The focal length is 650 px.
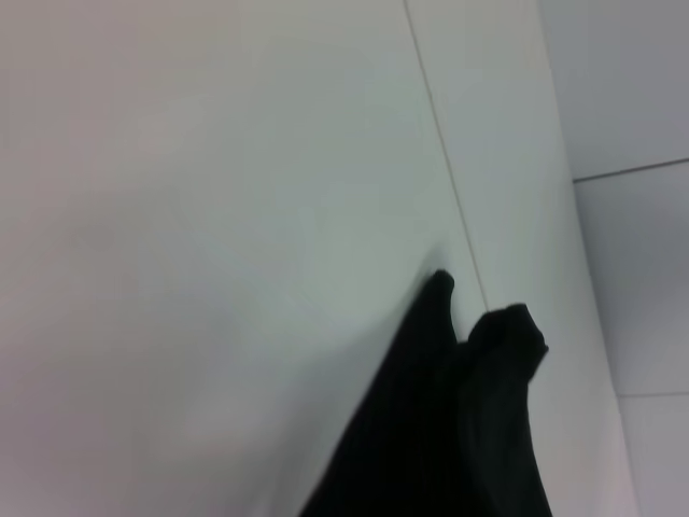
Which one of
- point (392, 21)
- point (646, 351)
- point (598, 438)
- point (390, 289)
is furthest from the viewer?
point (646, 351)

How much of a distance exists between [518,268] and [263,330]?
1.270ft

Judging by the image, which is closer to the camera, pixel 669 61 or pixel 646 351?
pixel 669 61

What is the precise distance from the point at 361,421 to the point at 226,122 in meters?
0.12

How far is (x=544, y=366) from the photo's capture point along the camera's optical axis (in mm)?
589

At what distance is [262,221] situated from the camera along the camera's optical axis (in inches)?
8.06

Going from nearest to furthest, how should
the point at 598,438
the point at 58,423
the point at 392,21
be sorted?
the point at 58,423, the point at 392,21, the point at 598,438

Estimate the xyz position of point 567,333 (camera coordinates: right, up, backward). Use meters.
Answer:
(0.254, -0.078, -0.726)

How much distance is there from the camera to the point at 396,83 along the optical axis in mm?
340

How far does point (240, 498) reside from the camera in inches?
6.94

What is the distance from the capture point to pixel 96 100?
0.15m

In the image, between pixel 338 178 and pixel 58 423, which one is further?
pixel 338 178

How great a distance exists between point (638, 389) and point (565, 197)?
39.8cm

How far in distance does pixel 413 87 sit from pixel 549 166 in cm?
46.5

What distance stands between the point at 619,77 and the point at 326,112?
75.3 cm

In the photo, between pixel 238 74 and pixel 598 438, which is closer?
pixel 238 74

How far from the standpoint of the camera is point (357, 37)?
30.1cm

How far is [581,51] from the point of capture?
0.88 meters

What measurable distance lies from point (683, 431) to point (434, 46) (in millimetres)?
927

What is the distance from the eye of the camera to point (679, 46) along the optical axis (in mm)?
841

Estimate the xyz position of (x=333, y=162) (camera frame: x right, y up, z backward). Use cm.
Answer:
(-0.1, 4.0, -25.8)

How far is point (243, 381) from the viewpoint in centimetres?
18.5

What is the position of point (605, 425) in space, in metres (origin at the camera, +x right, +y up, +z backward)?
(0.370, -0.225, -0.912)
